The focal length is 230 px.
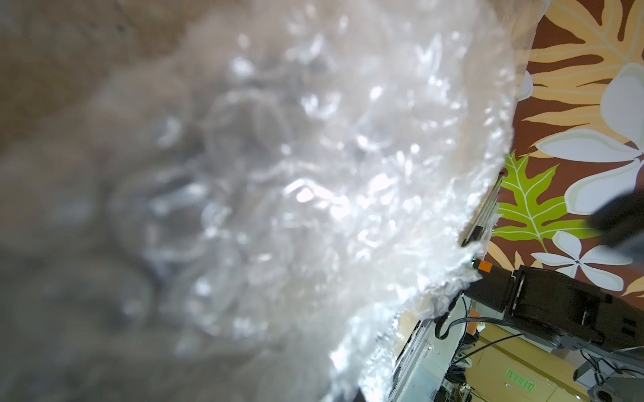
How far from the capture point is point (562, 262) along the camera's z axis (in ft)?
1.711

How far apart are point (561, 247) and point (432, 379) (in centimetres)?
40.6

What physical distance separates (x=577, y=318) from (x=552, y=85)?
402mm

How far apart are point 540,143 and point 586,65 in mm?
136

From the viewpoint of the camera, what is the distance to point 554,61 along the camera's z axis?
42.1 centimetres

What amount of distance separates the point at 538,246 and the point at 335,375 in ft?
2.335

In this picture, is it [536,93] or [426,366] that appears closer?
[426,366]

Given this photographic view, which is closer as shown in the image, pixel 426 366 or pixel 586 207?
pixel 426 366

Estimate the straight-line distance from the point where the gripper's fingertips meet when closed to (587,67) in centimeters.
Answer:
62.3

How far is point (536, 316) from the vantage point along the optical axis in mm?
292

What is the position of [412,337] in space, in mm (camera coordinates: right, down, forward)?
(109, 156, 269)

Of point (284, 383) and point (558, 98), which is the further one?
point (558, 98)

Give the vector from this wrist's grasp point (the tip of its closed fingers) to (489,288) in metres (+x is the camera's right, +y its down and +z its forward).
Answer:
(0.259, 0.080, 0.250)

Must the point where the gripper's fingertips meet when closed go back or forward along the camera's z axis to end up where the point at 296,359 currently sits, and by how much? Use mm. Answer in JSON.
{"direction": "back", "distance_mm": 32}

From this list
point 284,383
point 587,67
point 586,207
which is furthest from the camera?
point 586,207

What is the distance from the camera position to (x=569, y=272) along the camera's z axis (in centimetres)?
51.9

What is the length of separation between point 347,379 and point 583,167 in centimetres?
64.9

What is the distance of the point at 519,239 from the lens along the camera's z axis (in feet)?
1.854

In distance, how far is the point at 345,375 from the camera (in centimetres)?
6.3

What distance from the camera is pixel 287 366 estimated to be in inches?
2.43

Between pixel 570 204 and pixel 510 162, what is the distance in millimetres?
133

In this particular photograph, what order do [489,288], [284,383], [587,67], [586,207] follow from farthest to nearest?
[586,207]
[587,67]
[489,288]
[284,383]

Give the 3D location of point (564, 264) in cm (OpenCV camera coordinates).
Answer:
(56.5, 14.4, 52.1)

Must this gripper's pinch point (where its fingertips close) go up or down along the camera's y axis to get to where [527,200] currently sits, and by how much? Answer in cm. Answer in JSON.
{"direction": "up", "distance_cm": 4.5}

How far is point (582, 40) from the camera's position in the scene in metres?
0.391

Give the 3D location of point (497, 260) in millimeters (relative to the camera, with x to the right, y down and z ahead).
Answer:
(492, 163, 623)

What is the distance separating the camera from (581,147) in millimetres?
436
